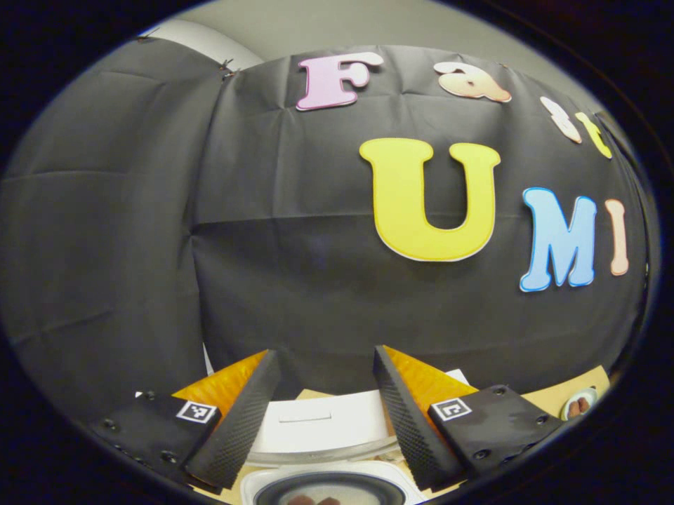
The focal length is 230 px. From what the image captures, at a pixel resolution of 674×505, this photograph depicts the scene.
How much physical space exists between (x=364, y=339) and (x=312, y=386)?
0.892 ft

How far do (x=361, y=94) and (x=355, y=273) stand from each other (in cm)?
62.2

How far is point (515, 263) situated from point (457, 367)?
357 mm

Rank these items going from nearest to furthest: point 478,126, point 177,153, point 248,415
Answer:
point 248,415
point 478,126
point 177,153

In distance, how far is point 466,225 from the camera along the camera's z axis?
1.515 ft

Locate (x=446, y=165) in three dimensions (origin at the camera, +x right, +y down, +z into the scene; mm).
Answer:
(277, -249, 478)

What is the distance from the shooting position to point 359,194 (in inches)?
20.93

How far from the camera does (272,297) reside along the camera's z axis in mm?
580

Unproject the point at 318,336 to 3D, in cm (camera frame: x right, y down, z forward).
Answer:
(-4.8, 25.3, 55.6)

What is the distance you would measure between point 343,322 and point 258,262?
0.295 m

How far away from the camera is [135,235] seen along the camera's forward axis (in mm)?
433

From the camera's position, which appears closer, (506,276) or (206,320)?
(506,276)

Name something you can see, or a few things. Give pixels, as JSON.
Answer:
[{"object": "raised lid", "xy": [323, 424]}, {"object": "dark inner pot", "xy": [323, 487]}]

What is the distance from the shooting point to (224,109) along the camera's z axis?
65.0 cm

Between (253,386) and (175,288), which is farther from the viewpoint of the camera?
(175,288)

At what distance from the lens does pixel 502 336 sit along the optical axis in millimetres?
449

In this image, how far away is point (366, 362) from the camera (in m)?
0.535

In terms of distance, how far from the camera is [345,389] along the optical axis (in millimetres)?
556
